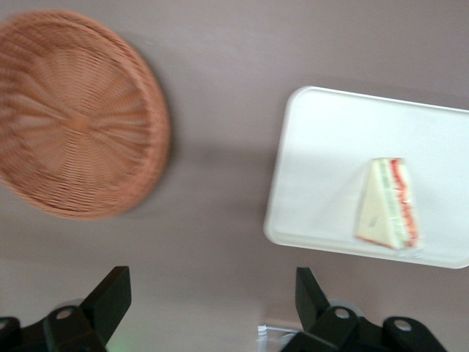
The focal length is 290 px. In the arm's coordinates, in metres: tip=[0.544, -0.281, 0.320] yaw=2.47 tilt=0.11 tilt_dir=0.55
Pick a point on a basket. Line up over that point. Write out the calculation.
Basket: at (85, 124)
Spot straight below the gripper: (234, 161)
Gap right in the image ≈ -0.235 m
Gap up in the image ≈ 0.063 m
Image right, in the arm's axes = (cos(yaw), sin(yaw)) = (cos(2.47), sin(2.47)) = (-0.783, 0.622)
Image up, in the arm's axes = (-sin(yaw), cos(yaw)) = (-0.622, -0.783)
Move = gap right · image right + gap up · image up = -0.235 · (-0.783, 0.622) + 0.063 · (-0.622, -0.783) = (0.145, -0.195) m
Goal = tip + move = (0.544, -0.281) + (0.145, -0.195) = (0.689, -0.476) m
Distance to move = √(0.145² + (-0.195)²) = 0.243 m
Lined up already (within 0.02 m)? 0.243 ≥ 0.02, so no
